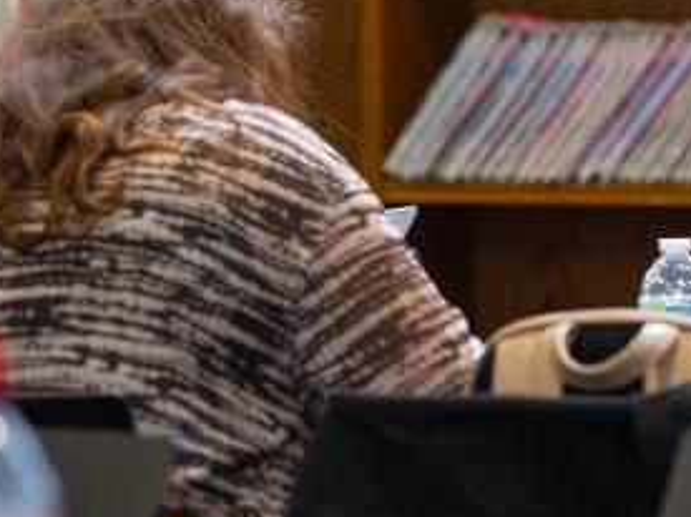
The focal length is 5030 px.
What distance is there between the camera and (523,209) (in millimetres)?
8246

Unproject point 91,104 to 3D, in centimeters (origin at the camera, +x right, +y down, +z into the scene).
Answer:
(-23, -14, 447)

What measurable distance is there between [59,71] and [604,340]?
2.34 feet

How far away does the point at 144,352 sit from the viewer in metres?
4.31

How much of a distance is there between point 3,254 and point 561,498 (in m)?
0.81

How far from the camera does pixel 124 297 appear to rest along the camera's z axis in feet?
14.1

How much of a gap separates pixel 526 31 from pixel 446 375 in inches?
141

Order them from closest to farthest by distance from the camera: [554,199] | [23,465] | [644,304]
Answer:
1. [23,465]
2. [644,304]
3. [554,199]

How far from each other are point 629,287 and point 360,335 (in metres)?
3.87

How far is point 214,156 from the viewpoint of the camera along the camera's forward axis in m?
4.33

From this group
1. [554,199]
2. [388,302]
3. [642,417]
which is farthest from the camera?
[554,199]

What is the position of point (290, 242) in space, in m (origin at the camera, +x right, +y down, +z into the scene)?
(-0.05, -0.01, 4.33)

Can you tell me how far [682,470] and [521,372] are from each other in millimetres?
653

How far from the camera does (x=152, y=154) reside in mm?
4349

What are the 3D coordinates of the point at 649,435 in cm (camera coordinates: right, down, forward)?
(22, 13, 364)

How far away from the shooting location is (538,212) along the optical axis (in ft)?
27.0

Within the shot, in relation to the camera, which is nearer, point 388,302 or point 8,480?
point 8,480

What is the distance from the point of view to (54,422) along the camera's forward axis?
12.8ft

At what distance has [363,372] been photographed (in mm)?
4332

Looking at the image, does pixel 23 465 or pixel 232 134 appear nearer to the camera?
pixel 23 465

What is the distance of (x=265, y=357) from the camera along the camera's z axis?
4390mm

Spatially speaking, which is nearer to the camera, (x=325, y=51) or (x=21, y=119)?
(x=21, y=119)

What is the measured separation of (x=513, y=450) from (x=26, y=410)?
1.25 ft
